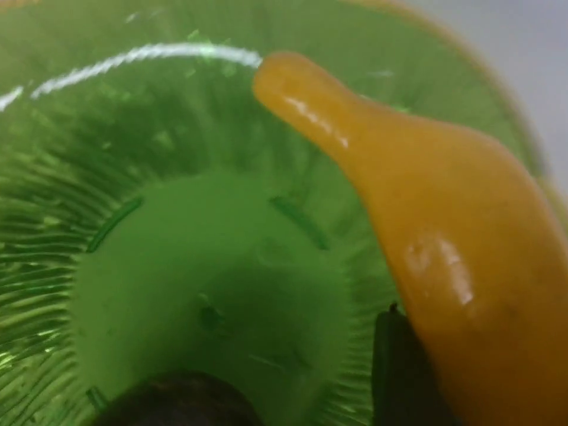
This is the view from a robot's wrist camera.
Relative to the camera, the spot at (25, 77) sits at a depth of 18.1 centimeters.
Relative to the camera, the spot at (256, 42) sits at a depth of 18.6 centimeters.
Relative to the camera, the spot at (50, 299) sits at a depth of 19.8 centimeters.
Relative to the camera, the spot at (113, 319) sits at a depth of 19.8 centimeters.
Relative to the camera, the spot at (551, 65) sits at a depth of 21.6 centimeters.
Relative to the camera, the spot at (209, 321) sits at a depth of 19.8 centimeters.
